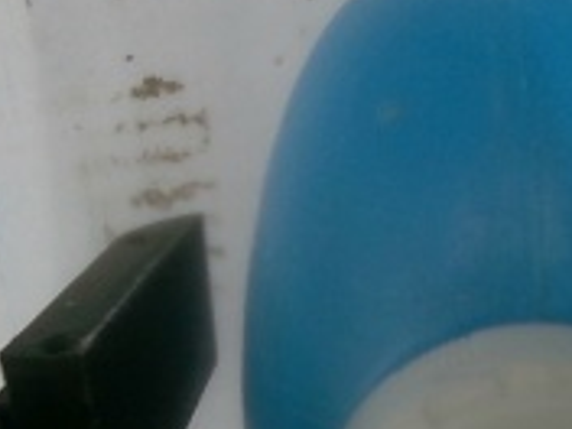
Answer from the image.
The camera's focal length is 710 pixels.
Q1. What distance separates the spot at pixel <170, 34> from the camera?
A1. I'd say 22.6 cm.

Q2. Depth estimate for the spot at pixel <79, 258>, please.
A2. Somewhere near 24.3 cm.

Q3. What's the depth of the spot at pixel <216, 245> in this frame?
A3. About 23.4 cm.

